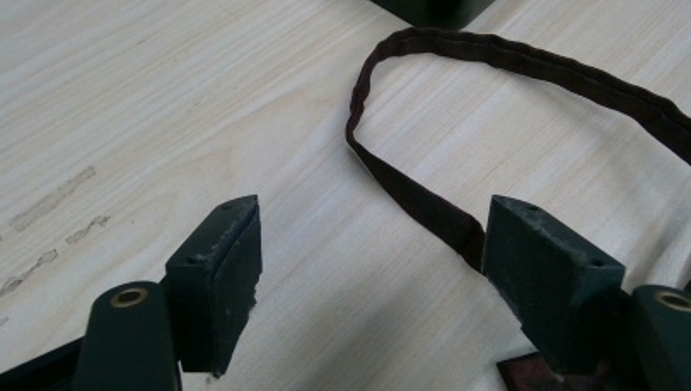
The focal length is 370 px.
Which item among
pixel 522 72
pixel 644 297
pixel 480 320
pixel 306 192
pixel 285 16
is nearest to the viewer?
pixel 644 297

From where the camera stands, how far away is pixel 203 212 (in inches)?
5.96

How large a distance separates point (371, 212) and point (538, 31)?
132 millimetres

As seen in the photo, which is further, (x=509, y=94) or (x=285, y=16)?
(x=285, y=16)

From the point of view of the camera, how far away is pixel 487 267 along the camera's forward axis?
4.00 inches

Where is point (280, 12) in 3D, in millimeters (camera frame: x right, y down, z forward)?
(-35, -100, 202)

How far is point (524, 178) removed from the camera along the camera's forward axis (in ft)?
0.503

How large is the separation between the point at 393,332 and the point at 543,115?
11.7 cm

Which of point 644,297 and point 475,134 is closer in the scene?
point 644,297

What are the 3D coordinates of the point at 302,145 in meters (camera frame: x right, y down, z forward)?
(-0.019, -0.022, 0.164)

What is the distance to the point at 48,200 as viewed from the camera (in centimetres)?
15.6

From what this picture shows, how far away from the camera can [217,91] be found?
179 mm

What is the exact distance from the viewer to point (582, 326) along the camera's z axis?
70 mm

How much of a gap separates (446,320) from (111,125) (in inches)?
6.70

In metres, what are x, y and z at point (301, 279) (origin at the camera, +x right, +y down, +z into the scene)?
(-0.017, 0.031, 0.138)

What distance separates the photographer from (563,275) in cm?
7.2

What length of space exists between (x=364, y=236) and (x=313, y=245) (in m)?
0.020

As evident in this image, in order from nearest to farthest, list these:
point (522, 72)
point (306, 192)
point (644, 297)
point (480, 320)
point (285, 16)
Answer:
point (644, 297) → point (480, 320) → point (306, 192) → point (522, 72) → point (285, 16)

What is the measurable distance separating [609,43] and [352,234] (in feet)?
0.529

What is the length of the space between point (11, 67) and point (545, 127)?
0.268 metres

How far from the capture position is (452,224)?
14.1cm

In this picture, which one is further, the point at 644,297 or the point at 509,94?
the point at 509,94

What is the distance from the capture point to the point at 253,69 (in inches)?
7.26
